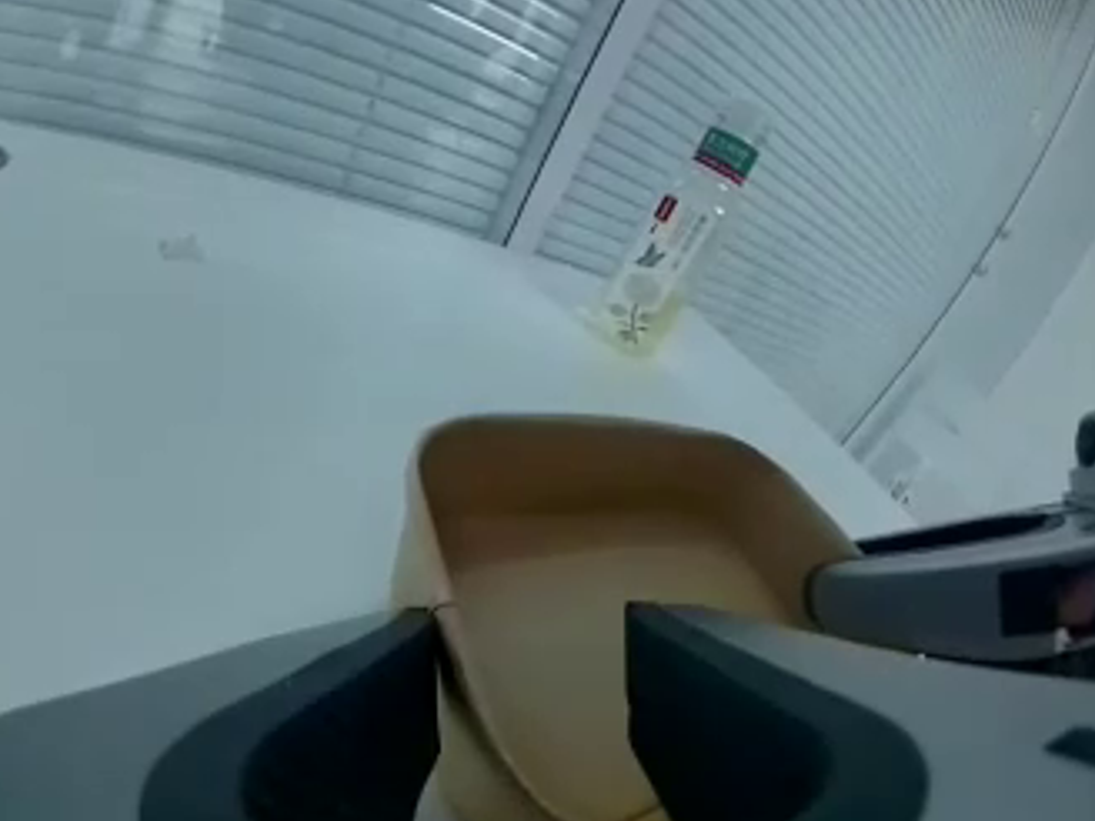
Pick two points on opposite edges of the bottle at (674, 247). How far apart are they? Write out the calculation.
True size ≈ 19.7 cm
Edge pixels: (615, 341), (762, 110)
Size in the image = √((762 - 615)² + (341 - 110)²) = 274 px
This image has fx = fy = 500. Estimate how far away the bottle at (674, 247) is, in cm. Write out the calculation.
Depth = focal length · true size / size in the image = 500 · 19.7 / 274 = 35.9 cm
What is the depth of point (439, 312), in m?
0.31
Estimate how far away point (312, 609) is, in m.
0.13
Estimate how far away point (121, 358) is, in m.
0.16
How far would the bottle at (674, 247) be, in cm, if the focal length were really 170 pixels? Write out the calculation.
Depth = focal length · true size / size in the image = 170 · 19.7 / 274 = 12.2 cm
